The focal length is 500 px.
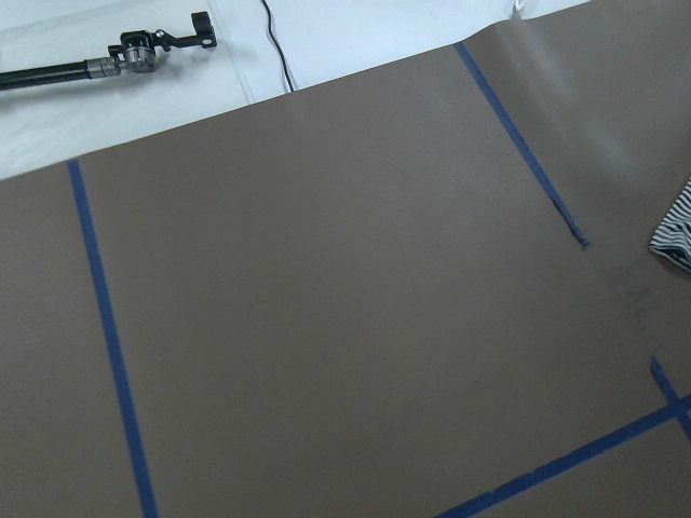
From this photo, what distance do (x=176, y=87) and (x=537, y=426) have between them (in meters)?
0.547

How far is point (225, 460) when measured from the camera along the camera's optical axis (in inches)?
14.93

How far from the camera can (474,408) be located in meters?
0.397

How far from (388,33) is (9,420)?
60.3cm

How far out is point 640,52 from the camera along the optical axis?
538 mm

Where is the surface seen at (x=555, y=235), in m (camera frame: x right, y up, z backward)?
(0.190, 0.024, -0.455)

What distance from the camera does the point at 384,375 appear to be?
0.405 metres

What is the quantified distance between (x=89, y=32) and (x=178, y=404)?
1.712 feet

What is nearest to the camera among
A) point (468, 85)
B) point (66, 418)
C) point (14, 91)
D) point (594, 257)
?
point (66, 418)

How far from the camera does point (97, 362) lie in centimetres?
40.1

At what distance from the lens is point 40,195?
1.480 ft

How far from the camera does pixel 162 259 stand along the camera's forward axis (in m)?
0.433

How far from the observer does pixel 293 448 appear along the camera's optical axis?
38.4 centimetres

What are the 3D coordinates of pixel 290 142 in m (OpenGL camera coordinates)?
(-0.053, 0.114, -0.481)

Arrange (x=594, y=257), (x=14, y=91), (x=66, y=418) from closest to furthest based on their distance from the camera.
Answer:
(x=66, y=418)
(x=594, y=257)
(x=14, y=91)

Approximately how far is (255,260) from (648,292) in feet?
1.128

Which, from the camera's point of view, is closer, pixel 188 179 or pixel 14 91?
pixel 188 179

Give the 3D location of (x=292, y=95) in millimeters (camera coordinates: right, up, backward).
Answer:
(-54, 166, -500)

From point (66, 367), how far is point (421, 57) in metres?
0.441

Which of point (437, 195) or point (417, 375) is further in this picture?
point (437, 195)

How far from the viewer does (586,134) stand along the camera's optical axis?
49.7 centimetres

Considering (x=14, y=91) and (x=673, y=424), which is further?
(x=14, y=91)

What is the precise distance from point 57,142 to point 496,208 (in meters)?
0.500
